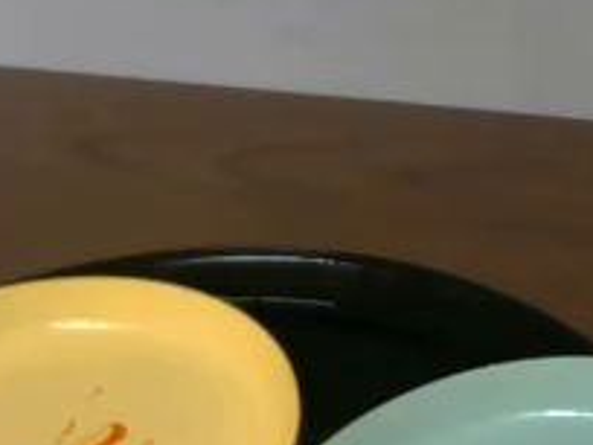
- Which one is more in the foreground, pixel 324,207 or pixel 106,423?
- pixel 106,423
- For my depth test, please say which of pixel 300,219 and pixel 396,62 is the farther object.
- pixel 396,62
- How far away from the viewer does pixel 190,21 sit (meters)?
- 0.650 m
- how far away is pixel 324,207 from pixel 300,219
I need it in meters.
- 0.018 m
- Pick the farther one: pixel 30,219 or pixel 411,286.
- pixel 30,219
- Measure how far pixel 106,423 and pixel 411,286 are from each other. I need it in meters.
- 0.130 m
